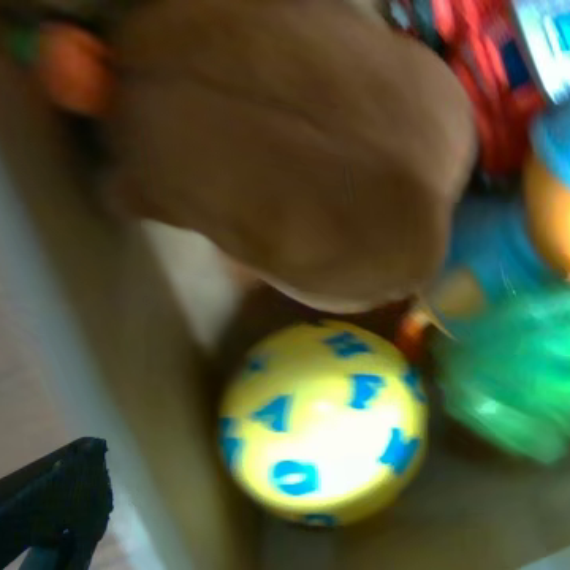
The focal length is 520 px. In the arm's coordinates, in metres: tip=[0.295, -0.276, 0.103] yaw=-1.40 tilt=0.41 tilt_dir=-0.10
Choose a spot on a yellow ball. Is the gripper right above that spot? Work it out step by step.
Yellow ball: at (323, 410)
Going straight down, the gripper lands at: (321, 392)
Offset right in the picture: about 0.000 m
Offset up in the picture: about -0.005 m
Picture right, in the arm's axes = (cos(yaw), sin(yaw)) = (cos(-1.40), sin(-1.40)) = (0.170, -0.985)
Picture up, in the arm's axes = (-sin(yaw), cos(yaw)) = (0.985, 0.170)
Move = offset right * picture right + offset up * picture up = 0.000 * (0.170, -0.985) + (-0.005) * (0.985, 0.170) = (-0.005, -0.001) m
New position = tip + move = (0.295, -0.276) + (-0.005, -0.001) = (0.290, -0.277) m
Length of the move = sqrt((-0.005)^2 + (-0.001)^2) = 0.005 m
Lined up (within 0.02 m)? 0.005 < 0.02, so yes
